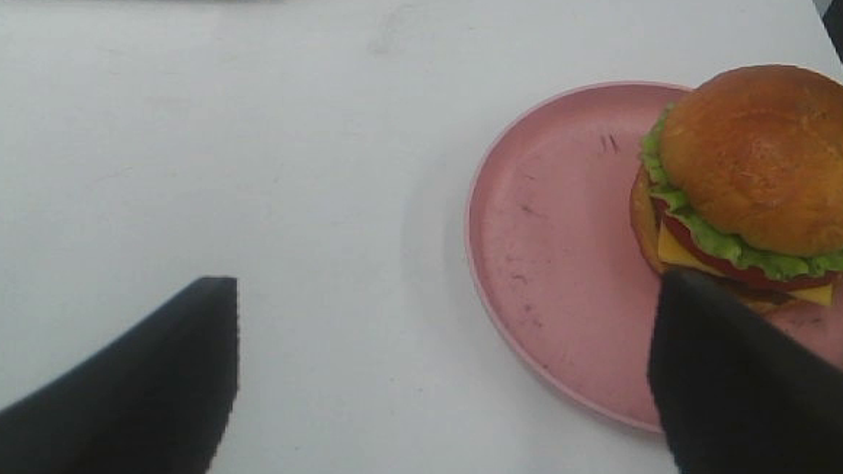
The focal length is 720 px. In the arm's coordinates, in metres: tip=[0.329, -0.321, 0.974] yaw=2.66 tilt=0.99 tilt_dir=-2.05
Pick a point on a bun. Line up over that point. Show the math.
Bun: at (781, 157)
Spot straight below the gripper: below the image
Offset right in the image ≈ 0.140 m
Offset up in the image ≈ 0.121 m
Image right, in the arm's axes = (cos(yaw), sin(yaw)) = (cos(2.66), sin(2.66)) = (-0.886, 0.463)
Image up, in the arm's axes = (-sin(yaw), cos(yaw)) = (-0.463, -0.886)
Move = offset right × image right + offset up × image up = 0.140 × (-0.886, 0.463) + 0.121 × (-0.463, -0.886) = (-0.180, -0.042) m
Goal = tip + move = (0.329, -0.321) + (-0.180, -0.042) = (0.149, -0.363) m
Length of the move = √((-0.180)² + (-0.042)²) = 0.185 m
Lined up to begin with (within 0.02 m)? 0.185 ≥ 0.02, so no
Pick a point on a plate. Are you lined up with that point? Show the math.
Plate: at (567, 285)
Spot straight below the gripper: below the image
Offset right in the image ≈ 0.071 m
Offset up in the image ≈ 0.116 m
Image right, in the arm's axes = (cos(yaw), sin(yaw)) = (cos(2.66), sin(2.66)) = (-0.886, 0.463)
Image up, in the arm's axes = (-sin(yaw), cos(yaw)) = (-0.463, -0.886)
Move = offset right × image right + offset up × image up = 0.071 × (-0.886, 0.463) + 0.116 × (-0.463, -0.886) = (-0.117, -0.070) m
Goal = tip + move = (0.329, -0.321) + (-0.117, -0.070) = (0.212, -0.391) m
Length of the move = √((-0.117)² + (-0.070)²) = 0.136 m
Lined up (within 0.02 m)? 0.136 ≥ 0.02, so no
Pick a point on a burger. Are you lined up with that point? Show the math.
Burger: at (763, 191)
Spot straight below the gripper: below the image
Offset right in the image ≈ 0.134 m
Offset up in the image ≈ 0.111 m
Image right, in the arm's axes = (cos(yaw), sin(yaw)) = (cos(2.66), sin(2.66)) = (-0.886, 0.463)
Image up, in the arm's axes = (-sin(yaw), cos(yaw)) = (-0.463, -0.886)
Move = offset right × image right + offset up × image up = 0.134 × (-0.886, 0.463) + 0.111 × (-0.463, -0.886) = (-0.170, -0.036) m
Goal = tip + move = (0.329, -0.321) + (-0.170, -0.036) = (0.159, -0.357) m
Length of the move = √((-0.170)² + (-0.036)²) = 0.174 m
Lined up (within 0.02 m)? 0.174 ≥ 0.02, so no
